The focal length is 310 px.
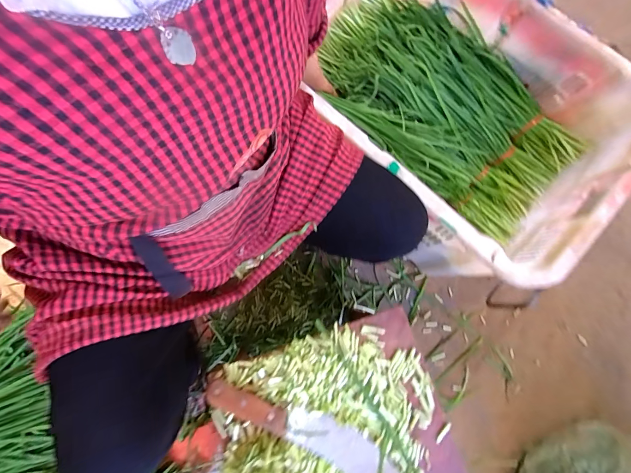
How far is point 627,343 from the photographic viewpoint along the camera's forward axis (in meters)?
0.808

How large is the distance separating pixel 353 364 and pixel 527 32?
672mm

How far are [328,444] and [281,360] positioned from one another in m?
0.124

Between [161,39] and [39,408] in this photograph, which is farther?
[39,408]

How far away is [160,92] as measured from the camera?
7.77 inches

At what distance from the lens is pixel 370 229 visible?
52.1 cm

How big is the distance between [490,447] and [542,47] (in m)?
0.835

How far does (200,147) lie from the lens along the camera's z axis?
252 millimetres

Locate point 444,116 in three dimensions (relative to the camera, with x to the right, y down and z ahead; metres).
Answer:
(0.259, -0.244, 0.645)

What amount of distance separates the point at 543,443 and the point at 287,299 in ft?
2.096

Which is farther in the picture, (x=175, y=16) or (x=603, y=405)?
(x=603, y=405)

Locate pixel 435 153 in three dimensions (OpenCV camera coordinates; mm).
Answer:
(222, -156, 596)

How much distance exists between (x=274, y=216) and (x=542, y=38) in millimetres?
597

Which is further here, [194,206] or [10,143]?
[194,206]

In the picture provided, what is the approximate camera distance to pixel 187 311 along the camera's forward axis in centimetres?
41.0

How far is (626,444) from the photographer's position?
2.313 ft

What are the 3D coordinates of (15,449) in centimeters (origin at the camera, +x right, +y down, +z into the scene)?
(-57.9, 40.9, 58.2)

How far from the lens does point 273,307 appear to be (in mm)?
763

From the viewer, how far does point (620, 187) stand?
51.6cm

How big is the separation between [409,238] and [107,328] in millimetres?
416

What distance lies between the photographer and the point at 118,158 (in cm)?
20.5

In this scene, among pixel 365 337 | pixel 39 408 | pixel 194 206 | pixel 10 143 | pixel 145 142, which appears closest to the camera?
pixel 10 143

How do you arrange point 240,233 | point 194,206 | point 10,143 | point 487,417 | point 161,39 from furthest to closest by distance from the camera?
point 487,417
point 240,233
point 194,206
point 161,39
point 10,143
